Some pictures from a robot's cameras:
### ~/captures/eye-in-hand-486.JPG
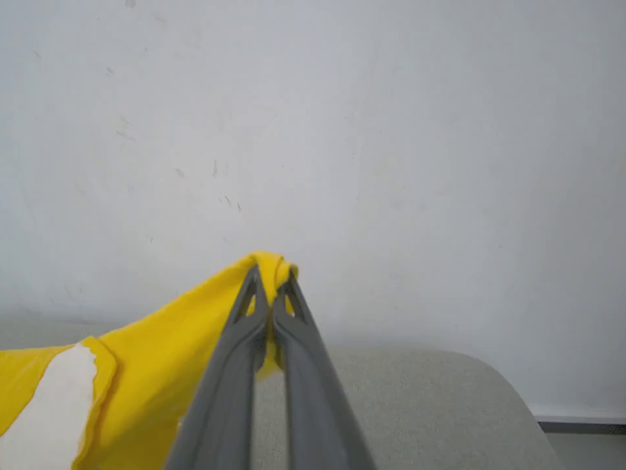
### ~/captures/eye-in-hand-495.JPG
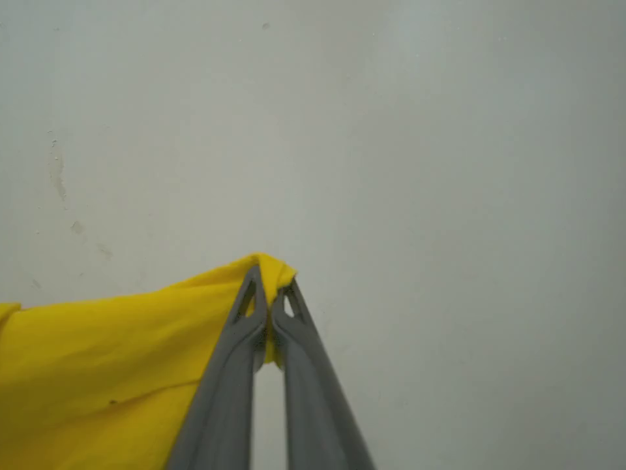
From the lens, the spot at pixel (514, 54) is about 41 centimetres away.
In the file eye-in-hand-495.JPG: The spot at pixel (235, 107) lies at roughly 39 centimetres from the camera.
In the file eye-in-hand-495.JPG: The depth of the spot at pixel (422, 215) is 41 centimetres.
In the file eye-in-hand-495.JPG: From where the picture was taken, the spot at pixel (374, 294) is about 41 centimetres away.
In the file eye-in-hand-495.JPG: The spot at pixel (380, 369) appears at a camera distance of 42 centimetres.
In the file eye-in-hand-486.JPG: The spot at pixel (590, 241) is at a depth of 57 centimetres.
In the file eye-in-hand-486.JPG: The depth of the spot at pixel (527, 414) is 45 centimetres.
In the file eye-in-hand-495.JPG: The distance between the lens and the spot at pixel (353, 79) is 40 centimetres.
